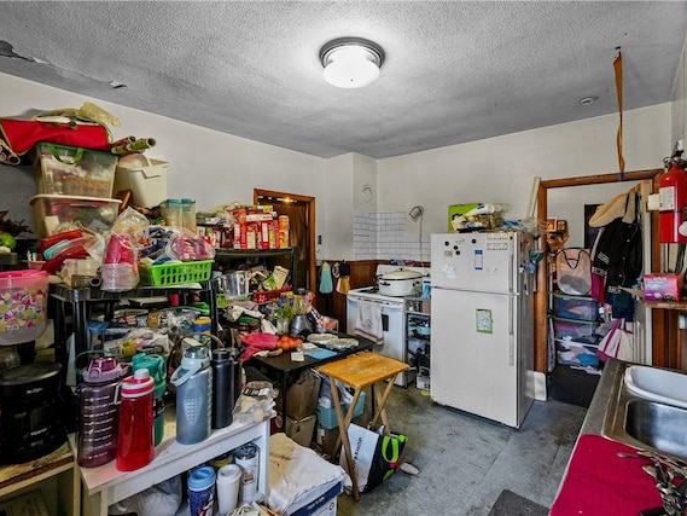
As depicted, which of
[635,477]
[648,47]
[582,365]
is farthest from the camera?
[582,365]

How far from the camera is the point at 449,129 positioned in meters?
3.12

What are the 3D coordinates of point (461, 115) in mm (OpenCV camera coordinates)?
(966, -1159, 2768)

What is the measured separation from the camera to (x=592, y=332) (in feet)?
12.2

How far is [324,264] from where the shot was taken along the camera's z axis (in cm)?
395

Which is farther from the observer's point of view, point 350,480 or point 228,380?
point 350,480

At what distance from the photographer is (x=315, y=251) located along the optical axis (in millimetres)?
3986

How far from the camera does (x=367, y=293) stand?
3769 millimetres

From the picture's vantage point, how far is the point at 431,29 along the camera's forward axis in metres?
1.66

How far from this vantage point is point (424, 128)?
3.09 metres

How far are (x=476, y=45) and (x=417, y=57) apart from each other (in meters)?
0.31

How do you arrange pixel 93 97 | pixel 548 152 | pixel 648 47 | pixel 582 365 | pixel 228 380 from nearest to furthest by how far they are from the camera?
pixel 228 380, pixel 648 47, pixel 93 97, pixel 548 152, pixel 582 365

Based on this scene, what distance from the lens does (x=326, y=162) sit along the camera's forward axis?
4138 mm

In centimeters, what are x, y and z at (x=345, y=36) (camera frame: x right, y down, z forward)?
(1, -112, 173)

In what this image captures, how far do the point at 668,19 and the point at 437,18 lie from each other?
1.08m

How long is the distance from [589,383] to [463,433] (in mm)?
1764

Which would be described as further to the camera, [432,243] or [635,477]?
[432,243]

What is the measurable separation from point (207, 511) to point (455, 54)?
234cm

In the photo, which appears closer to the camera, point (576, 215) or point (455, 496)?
point (455, 496)

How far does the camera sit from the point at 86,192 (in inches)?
79.3

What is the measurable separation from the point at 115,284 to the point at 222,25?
1305 millimetres

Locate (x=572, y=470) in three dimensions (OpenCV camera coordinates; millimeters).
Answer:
(620, 573, 912)

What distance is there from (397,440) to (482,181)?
2531 mm
